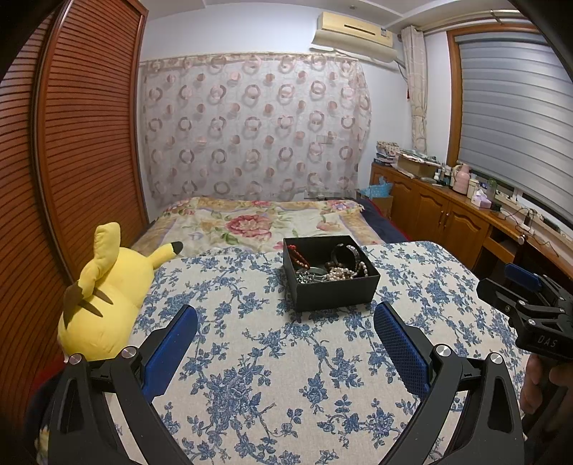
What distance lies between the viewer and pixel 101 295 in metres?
0.402

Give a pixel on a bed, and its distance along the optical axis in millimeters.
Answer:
[258,224], 1236 millimeters

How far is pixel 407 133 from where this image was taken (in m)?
1.986

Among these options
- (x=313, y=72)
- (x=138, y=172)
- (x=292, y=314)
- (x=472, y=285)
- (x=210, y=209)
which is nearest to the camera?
(x=292, y=314)

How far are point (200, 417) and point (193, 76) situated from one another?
91.45 inches

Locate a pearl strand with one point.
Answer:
(340, 274)

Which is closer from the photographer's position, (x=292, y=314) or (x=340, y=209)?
(x=292, y=314)

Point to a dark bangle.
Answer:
(346, 252)

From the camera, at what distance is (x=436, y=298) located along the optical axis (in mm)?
329

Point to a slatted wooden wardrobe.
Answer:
(72,143)

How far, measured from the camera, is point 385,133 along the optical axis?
6.711 ft

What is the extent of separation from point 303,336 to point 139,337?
0.777ft

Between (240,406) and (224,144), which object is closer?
(240,406)

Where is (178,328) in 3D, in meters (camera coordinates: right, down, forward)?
(-0.049, 0.039, 0.086)

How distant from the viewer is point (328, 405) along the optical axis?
0.189 meters

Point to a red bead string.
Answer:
(296,255)

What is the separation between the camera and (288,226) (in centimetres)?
122.0

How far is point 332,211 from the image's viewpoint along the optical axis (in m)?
1.442

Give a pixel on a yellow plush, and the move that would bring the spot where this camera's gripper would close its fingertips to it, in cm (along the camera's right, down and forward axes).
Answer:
[107, 290], offset (-46.6, 8.7, 29.7)

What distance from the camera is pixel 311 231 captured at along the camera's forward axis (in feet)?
3.899

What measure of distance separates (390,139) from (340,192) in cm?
88.2

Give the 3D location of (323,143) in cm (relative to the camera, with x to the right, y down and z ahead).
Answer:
(37.6, -99.9, 201.8)

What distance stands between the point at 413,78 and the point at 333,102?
3.092ft
